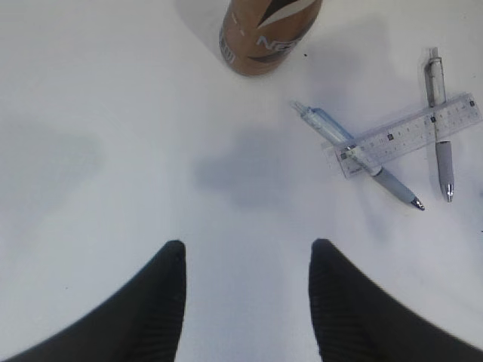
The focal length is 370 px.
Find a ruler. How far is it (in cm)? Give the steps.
Location: (385, 143)
Edge pixels: (402, 120), (415, 150)
Size in pixels = sqrt((415 - 402)^2 + (150 - 120)^2) = 33 px
Actual size ≈ 2.9 cm
Depth = focal length * actual size / size in pixels = 370 * 2.9 / 33 = 32.5 cm
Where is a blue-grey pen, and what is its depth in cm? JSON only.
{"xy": [318, 118], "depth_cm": 31.7}
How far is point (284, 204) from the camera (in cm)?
30.7
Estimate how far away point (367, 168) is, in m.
0.323
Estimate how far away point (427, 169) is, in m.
0.348
